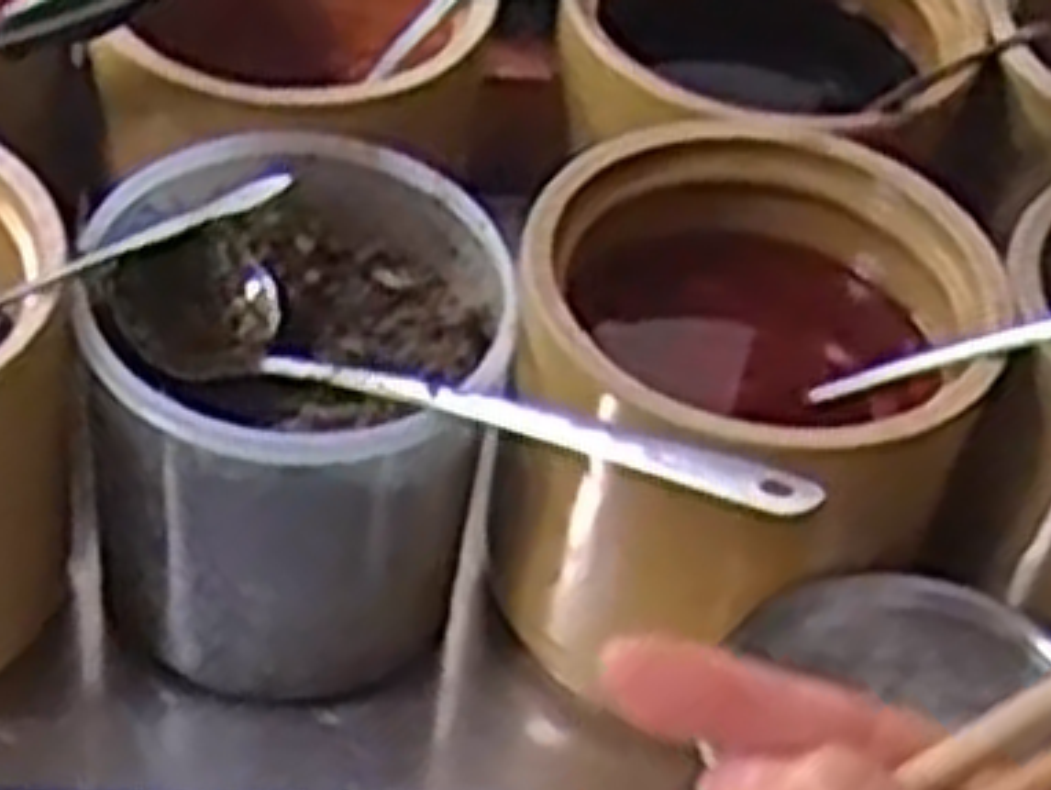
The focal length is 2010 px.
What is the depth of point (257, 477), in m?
0.664
